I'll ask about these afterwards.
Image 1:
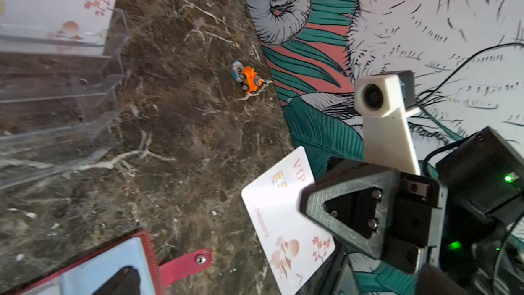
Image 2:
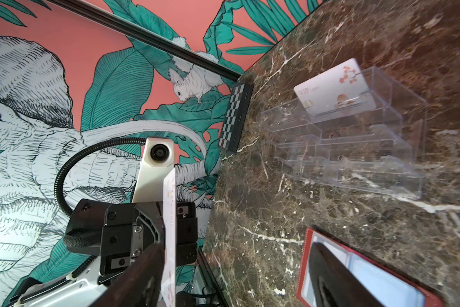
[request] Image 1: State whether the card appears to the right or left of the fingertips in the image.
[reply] Left
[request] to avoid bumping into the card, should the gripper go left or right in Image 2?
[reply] Left
